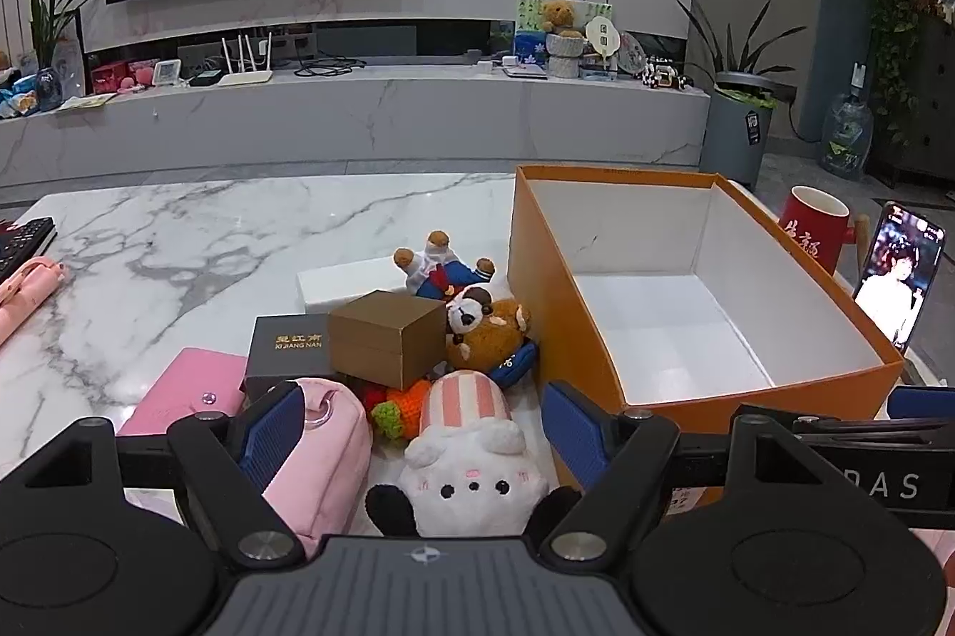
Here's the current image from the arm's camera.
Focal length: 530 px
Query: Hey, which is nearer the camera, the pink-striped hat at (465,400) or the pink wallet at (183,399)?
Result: the pink-striped hat
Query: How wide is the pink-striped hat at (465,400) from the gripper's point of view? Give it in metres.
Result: Just about 0.045 m.
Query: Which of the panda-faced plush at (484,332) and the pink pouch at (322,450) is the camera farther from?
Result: The panda-faced plush, by depth.
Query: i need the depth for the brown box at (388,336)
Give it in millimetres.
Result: Estimated at 320 mm.
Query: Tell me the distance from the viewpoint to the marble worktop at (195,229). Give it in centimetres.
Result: It's about 60.6 cm away.
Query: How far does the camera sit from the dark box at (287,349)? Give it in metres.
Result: The camera is 0.375 m from the dark box at (287,349).
